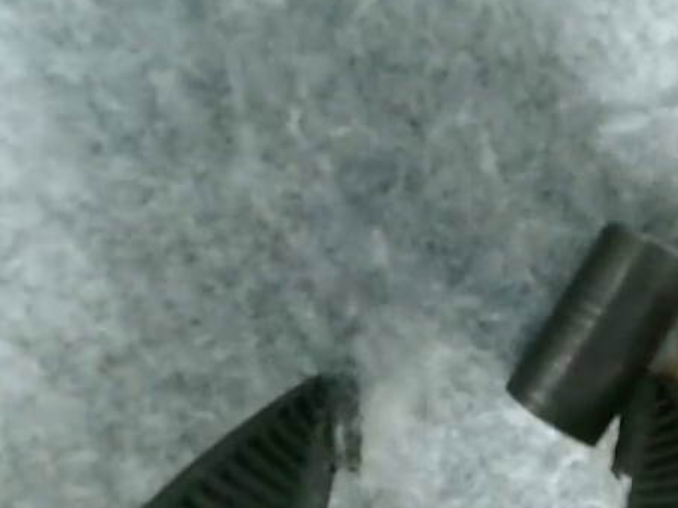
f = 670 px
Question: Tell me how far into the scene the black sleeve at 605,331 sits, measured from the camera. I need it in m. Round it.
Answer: 0.10 m

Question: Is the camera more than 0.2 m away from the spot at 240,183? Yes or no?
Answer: no

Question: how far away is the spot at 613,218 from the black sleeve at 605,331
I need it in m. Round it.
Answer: 0.02 m

